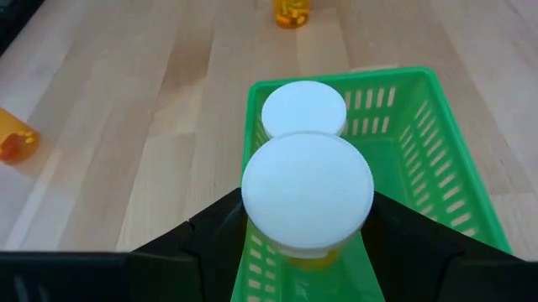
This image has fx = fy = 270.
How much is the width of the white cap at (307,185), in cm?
Looks like 4.4 centimeters.

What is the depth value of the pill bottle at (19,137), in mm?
244 millimeters, roughly.

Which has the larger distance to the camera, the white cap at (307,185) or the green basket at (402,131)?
I'd go with the green basket.

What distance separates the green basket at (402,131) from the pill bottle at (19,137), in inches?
About 12.8 inches, straight-line.

